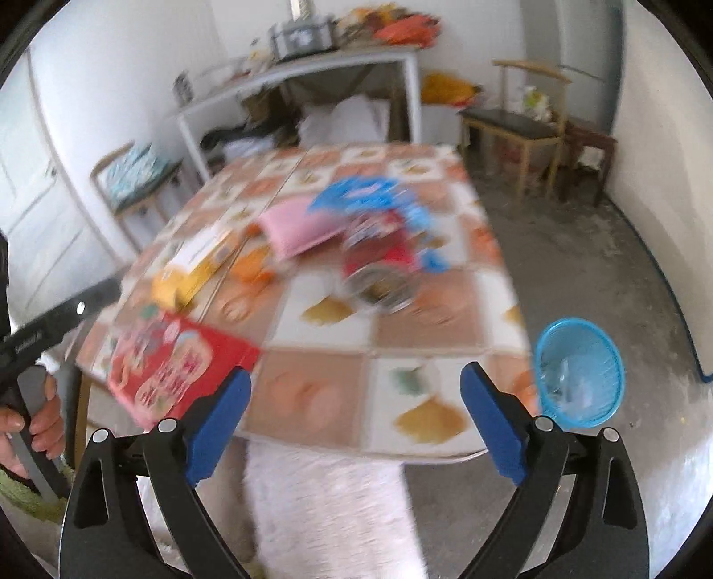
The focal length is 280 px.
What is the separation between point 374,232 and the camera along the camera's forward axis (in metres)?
0.23

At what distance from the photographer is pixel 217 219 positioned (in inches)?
17.42

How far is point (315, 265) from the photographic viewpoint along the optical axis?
30.8 centimetres

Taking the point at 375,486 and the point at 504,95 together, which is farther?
the point at 504,95

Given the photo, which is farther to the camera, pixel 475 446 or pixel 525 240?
pixel 525 240

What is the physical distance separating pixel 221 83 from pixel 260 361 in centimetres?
149.9

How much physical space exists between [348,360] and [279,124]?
4.732 ft

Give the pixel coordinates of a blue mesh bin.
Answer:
(579, 370)

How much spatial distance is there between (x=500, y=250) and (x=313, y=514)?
40.82 inches

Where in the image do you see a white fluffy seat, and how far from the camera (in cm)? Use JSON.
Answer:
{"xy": [330, 512], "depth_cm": 16.1}

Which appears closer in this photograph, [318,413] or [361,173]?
[318,413]

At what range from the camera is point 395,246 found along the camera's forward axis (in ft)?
0.71

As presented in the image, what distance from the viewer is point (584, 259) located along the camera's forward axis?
0.83 metres

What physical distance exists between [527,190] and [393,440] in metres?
1.52

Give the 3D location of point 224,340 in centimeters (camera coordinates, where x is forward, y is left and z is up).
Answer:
(24.9, 12.8, -4.5)

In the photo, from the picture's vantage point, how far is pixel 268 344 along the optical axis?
0.804 ft

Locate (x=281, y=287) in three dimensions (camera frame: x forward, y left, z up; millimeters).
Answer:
(293, 79, 8)

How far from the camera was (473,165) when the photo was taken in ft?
4.68

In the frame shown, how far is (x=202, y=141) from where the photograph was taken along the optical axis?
3.823 feet
